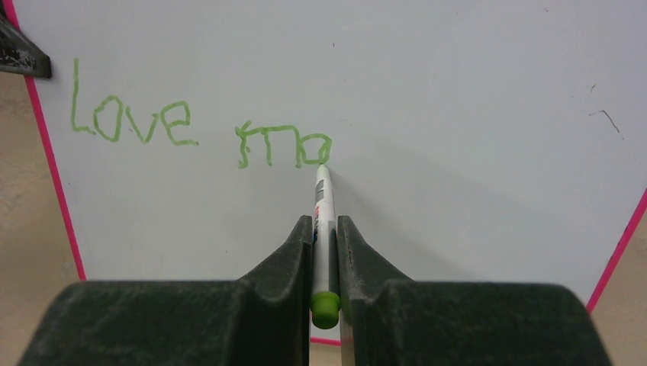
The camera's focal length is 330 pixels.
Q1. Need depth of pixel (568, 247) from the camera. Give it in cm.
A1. Approximately 22.9 cm.

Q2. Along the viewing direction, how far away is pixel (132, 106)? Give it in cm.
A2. It's about 21.9 cm away.

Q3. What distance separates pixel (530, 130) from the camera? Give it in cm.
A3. That's 20.1 cm.

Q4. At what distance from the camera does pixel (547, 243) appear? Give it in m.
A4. Pixel (547, 243) sits about 0.230 m away.

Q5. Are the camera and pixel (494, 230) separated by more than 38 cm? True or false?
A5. False.

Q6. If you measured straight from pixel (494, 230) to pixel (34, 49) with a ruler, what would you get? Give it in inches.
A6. Straight line: 12.7 in.

